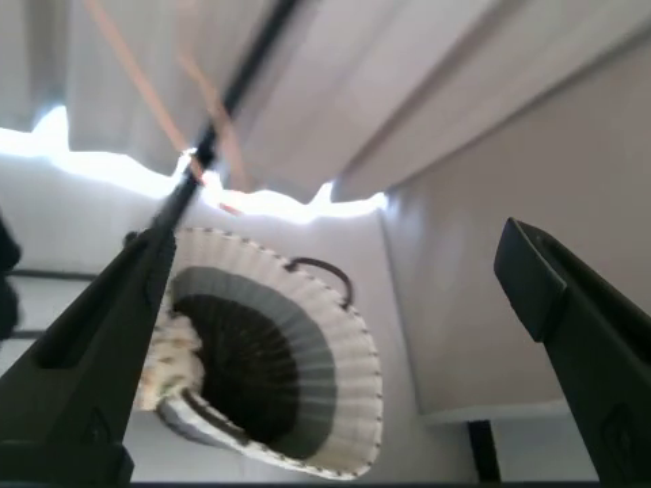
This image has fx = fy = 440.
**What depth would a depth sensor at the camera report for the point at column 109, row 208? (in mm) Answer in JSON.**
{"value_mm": 1111}

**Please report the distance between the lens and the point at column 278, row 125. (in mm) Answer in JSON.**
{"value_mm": 1006}

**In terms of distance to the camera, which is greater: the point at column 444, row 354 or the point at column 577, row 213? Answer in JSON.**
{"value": "point at column 444, row 354"}

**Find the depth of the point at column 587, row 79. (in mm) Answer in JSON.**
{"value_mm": 1084}

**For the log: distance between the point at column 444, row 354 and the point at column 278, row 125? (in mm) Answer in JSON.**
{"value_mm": 853}

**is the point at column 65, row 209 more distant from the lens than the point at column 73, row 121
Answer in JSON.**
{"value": true}

